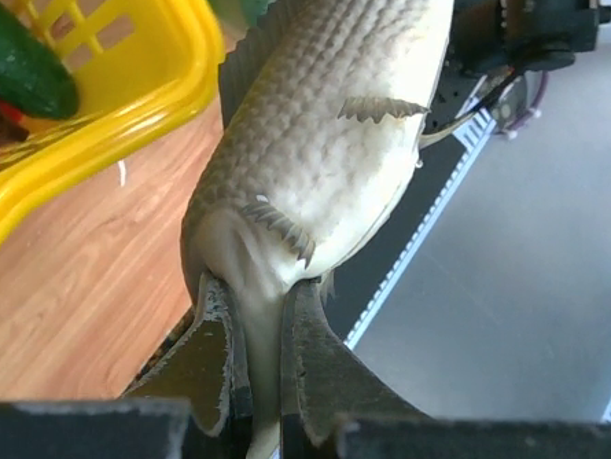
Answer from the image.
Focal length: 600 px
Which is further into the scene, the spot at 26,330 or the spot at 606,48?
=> My answer is the spot at 606,48.
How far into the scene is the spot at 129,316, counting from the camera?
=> 16.8 inches from the camera.
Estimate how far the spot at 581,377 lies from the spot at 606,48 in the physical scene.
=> ~14.7 inches
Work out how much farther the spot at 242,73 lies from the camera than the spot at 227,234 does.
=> 2.0 inches, approximately.
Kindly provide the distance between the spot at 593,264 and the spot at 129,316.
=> Roughly 20.5 inches in a straight line.
